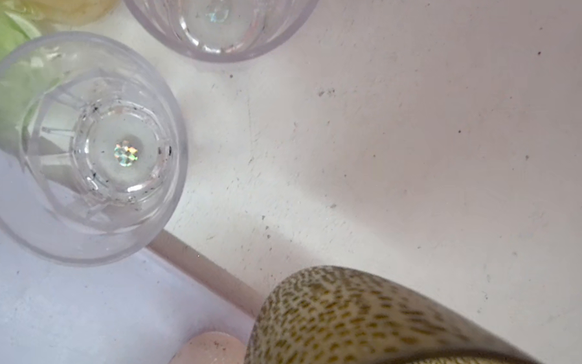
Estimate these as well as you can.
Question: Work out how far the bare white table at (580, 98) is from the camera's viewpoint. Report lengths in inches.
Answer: 11.6

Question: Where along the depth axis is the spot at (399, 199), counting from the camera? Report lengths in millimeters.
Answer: 276

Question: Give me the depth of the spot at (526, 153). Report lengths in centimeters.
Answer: 29.0

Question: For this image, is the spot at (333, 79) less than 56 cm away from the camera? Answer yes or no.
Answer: Yes.

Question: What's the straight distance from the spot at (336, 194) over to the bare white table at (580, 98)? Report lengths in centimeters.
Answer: 16.1

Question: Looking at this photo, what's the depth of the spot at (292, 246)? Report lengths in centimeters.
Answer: 26.6

